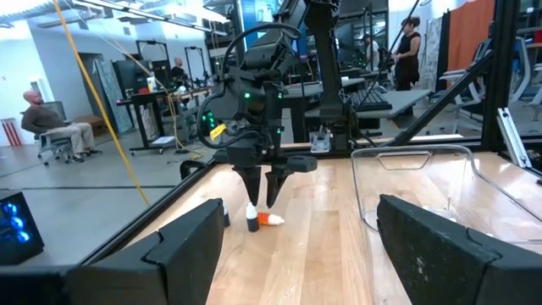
(1) If you want to line up with the loose bottles located at 262,218, is it a left or a right move?
Solution: Left.
(2) How far ahead of your fingertips is the loose bottles located at 262,218, counting only the way the gripper faces (mm)?
Solution: Roughly 309 millimeters.
(3) To center the gripper's aim on the loose bottles located at 262,218, which vertical direction in the camera picture?
Solution: Down.
